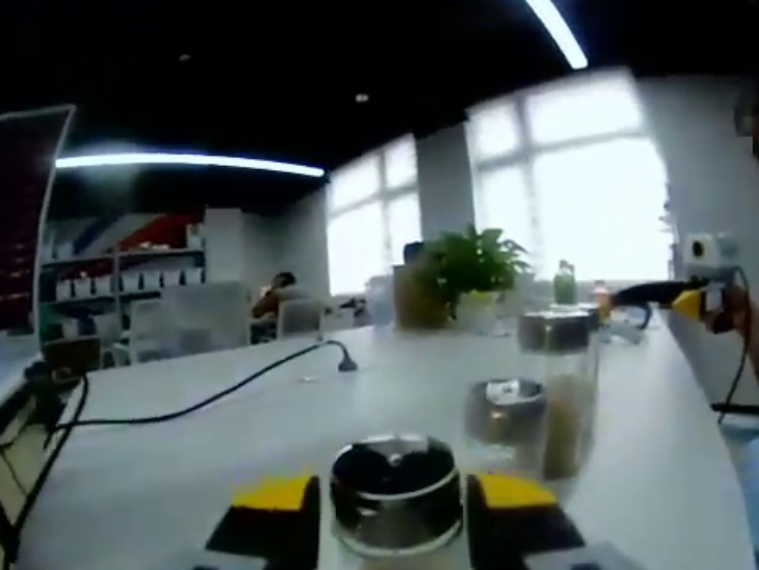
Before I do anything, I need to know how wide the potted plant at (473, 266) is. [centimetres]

29.9 cm

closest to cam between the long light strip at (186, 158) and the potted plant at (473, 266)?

The potted plant

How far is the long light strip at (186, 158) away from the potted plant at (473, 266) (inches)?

127.8 in

